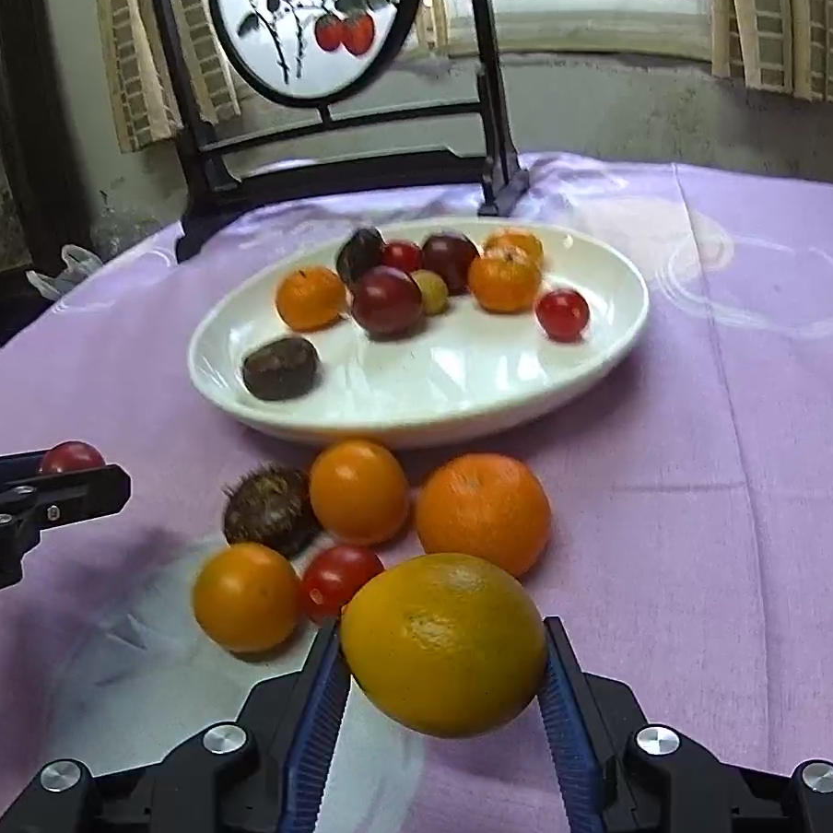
Input: How much jaw opening does the yellow-orange citrus fruit seen at column 442, row 644 require? Answer in inches.
Output: 1.4 inches
